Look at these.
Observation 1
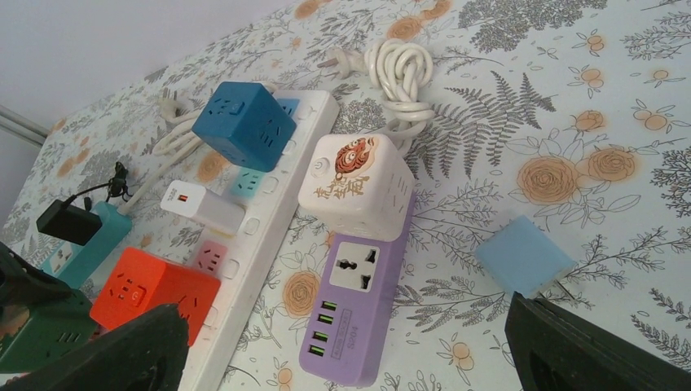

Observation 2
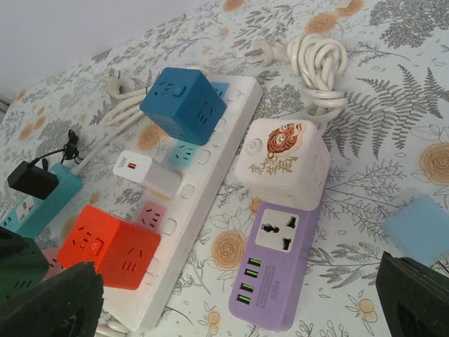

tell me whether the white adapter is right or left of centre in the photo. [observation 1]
Left.
